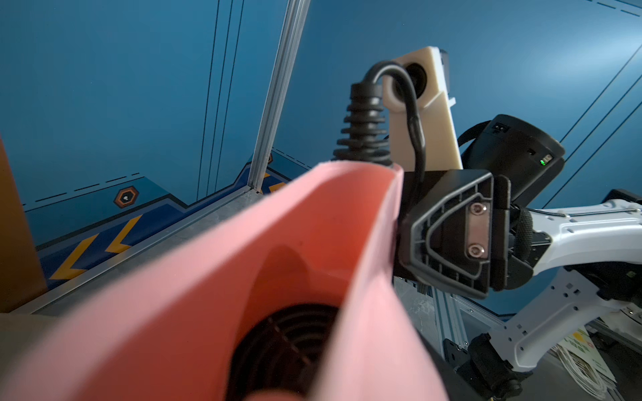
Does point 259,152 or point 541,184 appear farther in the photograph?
point 259,152

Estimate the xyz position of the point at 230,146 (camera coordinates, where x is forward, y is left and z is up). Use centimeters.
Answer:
(69.0, 25.5, 14.4)

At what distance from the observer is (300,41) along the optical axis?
26.91 inches

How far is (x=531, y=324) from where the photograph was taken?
38.1 cm

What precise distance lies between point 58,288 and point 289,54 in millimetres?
730

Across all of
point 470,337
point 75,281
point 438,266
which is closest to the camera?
point 438,266

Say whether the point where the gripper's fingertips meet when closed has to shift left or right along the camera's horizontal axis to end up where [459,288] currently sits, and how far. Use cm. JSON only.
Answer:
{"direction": "right", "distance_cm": 7.2}

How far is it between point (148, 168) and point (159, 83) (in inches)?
6.43

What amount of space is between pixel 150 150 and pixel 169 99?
104mm

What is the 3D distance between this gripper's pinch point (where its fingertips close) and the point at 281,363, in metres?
0.018

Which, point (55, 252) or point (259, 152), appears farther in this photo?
point (259, 152)

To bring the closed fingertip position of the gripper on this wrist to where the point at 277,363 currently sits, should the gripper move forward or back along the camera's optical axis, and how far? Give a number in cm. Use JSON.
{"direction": "back", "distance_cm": 1.9}

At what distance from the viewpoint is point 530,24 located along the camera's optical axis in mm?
498

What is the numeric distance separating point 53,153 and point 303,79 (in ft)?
1.967

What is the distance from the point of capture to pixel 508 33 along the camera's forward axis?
51.6 cm

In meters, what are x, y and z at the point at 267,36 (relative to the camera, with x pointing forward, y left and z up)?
(0.613, 0.127, 0.409)

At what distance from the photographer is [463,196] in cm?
11.7

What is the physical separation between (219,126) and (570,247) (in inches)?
26.88

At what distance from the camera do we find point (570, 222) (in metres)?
0.262

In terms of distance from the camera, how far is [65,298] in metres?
0.380

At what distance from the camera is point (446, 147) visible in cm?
14.8

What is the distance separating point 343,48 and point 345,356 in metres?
0.741

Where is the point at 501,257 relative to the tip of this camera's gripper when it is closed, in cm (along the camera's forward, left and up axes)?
(3.2, -10.6, 1.8)

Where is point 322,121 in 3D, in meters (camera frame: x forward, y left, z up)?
(0.743, -0.026, 0.235)

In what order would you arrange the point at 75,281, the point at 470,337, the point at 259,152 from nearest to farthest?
the point at 75,281
the point at 470,337
the point at 259,152

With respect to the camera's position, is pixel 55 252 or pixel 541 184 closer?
pixel 541 184

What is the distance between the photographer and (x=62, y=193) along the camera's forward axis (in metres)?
0.352
